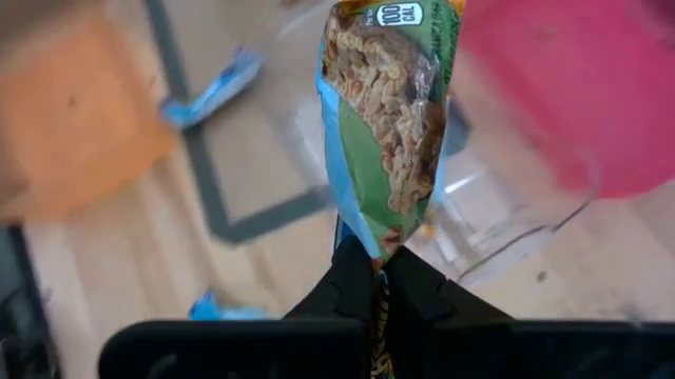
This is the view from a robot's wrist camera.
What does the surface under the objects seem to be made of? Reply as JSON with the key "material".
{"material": "wood"}
How far does the surface at (436, 87) lie from the point of view of this shot, in cm?
Roughly 8.4cm
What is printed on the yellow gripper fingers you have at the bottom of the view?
The gripper fingers are black, not yellow.
How far is the glossy green-and-blue foil-wrapped granola bar near (388, 126) located from the surface at (436, 87), in cm?
Roughly 1.5cm
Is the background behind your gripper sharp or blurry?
The background is blurry, while the wrapper near the gripper is clearer.
